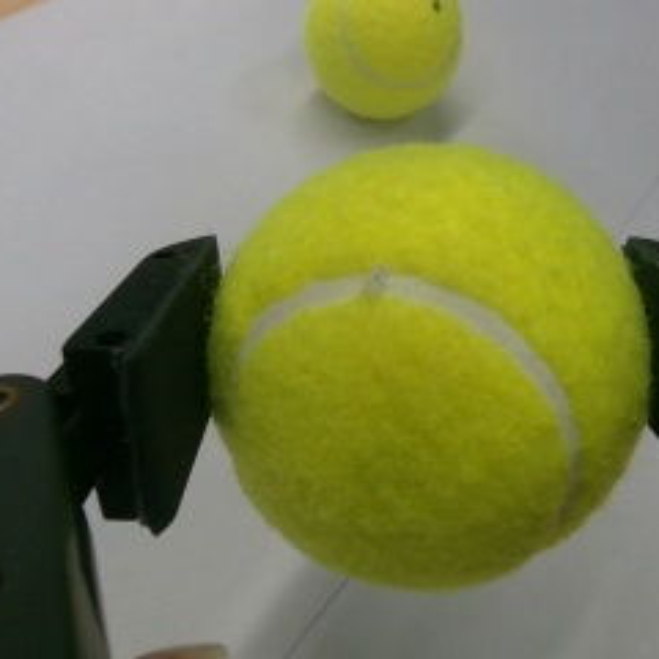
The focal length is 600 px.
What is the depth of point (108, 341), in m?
0.079
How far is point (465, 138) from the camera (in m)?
0.271
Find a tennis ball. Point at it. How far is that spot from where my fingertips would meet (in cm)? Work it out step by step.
Where the fingertips would meet: pixel (407, 303), depth ≈ 10.8 cm
Tennis ball: pixel (426, 341), depth ≈ 7.5 cm
Ahead = object depth − fingertip depth = 7.5 − 10.8 = -3.3 cm
Right of the fingertips ≈ 0.1 cm
Down from the fingertips ≈ 0.6 cm
Straight-line distance = √(ahead² + right² + down²) = √((-3.3)² + 0.1² + 0.6²) = 3.4 cm
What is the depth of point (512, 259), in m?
0.077
